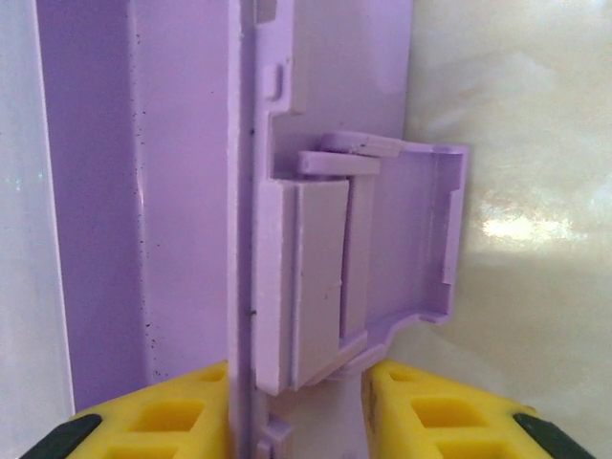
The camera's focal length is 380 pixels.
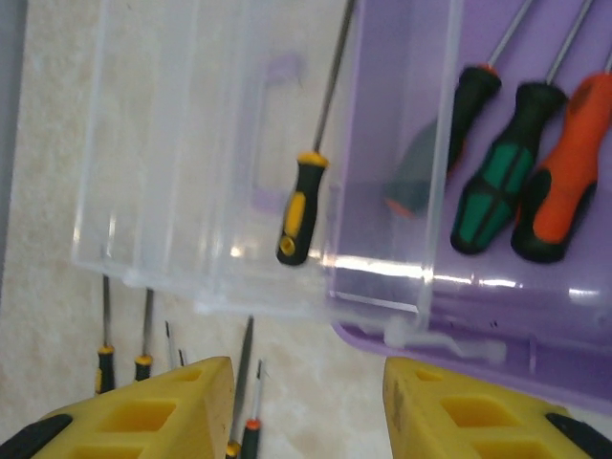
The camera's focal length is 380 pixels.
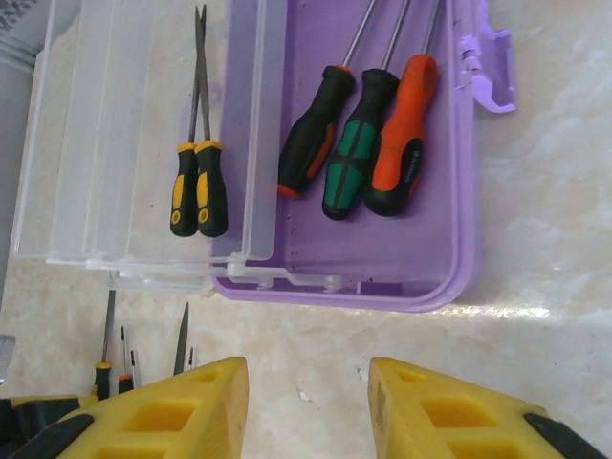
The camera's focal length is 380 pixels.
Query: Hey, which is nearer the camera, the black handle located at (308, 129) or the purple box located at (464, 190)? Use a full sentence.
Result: For the black handle located at (308, 129) versus the purple box located at (464, 190), closer to the camera is the purple box.
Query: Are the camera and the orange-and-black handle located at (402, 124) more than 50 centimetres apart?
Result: no
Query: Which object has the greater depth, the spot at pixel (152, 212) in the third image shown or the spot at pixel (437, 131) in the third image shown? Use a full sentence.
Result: For the spot at pixel (152, 212) in the third image shown versus the spot at pixel (437, 131) in the third image shown, the deeper object is the spot at pixel (152, 212) in the third image shown.
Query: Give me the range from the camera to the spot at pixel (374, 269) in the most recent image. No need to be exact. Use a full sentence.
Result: The range from the camera to the spot at pixel (374, 269) in the most recent image is 25 centimetres.
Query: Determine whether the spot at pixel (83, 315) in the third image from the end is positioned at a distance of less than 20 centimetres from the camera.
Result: yes
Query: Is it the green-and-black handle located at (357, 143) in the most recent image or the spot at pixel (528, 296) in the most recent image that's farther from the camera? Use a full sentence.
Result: Comparing how far the green-and-black handle located at (357, 143) in the most recent image and the spot at pixel (528, 296) in the most recent image are from the camera, the farther is the green-and-black handle located at (357, 143) in the most recent image.
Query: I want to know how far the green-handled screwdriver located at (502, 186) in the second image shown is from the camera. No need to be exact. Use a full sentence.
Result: The z-distance from the camera to the green-handled screwdriver located at (502, 186) in the second image shown is 20 centimetres.
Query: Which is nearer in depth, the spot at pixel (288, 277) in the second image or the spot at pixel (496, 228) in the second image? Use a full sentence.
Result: Between the spot at pixel (496, 228) in the second image and the spot at pixel (288, 277) in the second image, the nearer to the camera turns out to be the spot at pixel (496, 228) in the second image.
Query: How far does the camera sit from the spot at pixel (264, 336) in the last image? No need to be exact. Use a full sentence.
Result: Along the camera's viewing axis, the spot at pixel (264, 336) in the last image is 29 centimetres out.
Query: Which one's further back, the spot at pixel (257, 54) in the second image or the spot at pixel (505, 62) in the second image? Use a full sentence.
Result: Seen from the camera, of the spot at pixel (257, 54) in the second image and the spot at pixel (505, 62) in the second image the further one is the spot at pixel (257, 54) in the second image.
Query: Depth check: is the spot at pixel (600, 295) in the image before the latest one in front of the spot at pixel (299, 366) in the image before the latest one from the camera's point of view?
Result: yes
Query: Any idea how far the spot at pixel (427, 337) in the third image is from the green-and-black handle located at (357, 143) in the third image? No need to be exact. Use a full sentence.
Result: Measured point to point, the spot at pixel (427, 337) in the third image and the green-and-black handle located at (357, 143) in the third image are 13 centimetres apart.
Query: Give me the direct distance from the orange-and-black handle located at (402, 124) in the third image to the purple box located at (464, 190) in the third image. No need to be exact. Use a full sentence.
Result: Measured point to point, the orange-and-black handle located at (402, 124) in the third image and the purple box located at (464, 190) in the third image are 8 centimetres apart.
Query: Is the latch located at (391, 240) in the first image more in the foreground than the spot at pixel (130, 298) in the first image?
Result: yes
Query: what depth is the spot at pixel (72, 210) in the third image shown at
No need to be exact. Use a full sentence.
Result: The camera depth at the spot at pixel (72, 210) in the third image shown is 25 centimetres.
